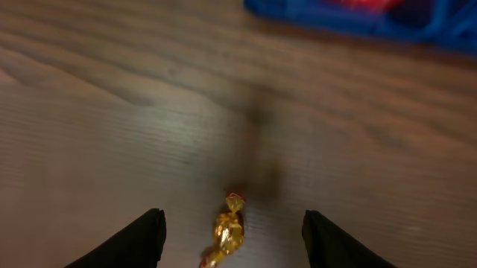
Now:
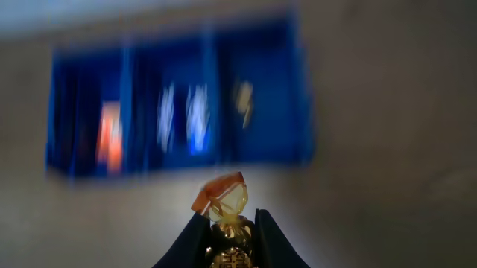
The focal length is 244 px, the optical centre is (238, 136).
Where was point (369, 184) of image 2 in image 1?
out of view
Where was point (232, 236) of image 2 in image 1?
moved
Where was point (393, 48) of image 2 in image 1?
out of view
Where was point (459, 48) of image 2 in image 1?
out of view
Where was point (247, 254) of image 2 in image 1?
on the gripper
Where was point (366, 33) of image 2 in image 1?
out of view
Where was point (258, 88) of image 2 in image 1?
out of view
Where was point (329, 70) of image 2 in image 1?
out of view
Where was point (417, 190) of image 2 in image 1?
out of view
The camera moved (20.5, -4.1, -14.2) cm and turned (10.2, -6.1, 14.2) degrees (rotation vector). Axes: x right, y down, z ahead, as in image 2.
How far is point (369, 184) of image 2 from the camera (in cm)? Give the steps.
Match in image 1: out of view, so can't triangulate
Estimated depth ≈ 28.1 cm
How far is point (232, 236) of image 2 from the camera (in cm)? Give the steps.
Match in image 1: it moved, so can't triangulate
Estimated depth ≈ 8.0 cm
